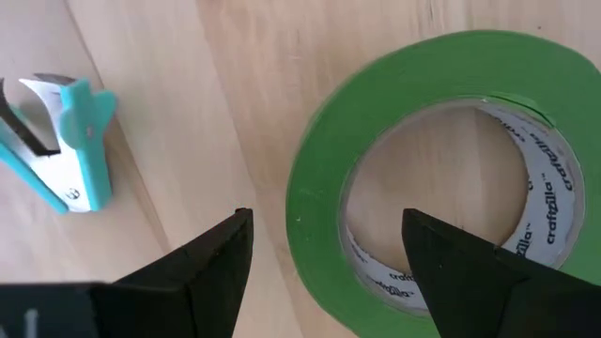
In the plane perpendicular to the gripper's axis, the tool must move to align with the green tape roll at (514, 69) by 5 cm to the right and 5 cm up.
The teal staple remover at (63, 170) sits 10 cm from the gripper's fingertips.
